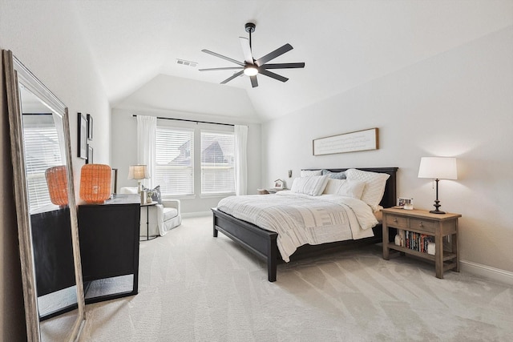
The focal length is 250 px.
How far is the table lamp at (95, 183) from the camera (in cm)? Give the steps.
Opposite edges: (95, 163), (95, 203)
Physical size ≈ 36.5 cm
Size in pixels = 203 − 163 = 40 px
Distance = focal length × physical size / size in pixels = 250 × 36.5 / 40 = 228.1 cm
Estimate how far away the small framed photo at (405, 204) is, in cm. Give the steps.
Opposite edges: (397, 203), (413, 203)
Physical size ≈ 21.3 cm
Size in pixels = 413 − 397 = 16 px
Distance = focal length × physical size / size in pixels = 250 × 21.3 / 16 = 332.8 cm
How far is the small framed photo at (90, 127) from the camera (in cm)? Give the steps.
Opposite edges: (89, 114), (91, 140)
Physical size ≈ 31.5 cm
Size in pixels = √((91 − 89)² + (140 − 114)²) = 26 px
Distance = focal length × physical size / size in pixels = 250 × 31.5 / 26 = 302.9 cm
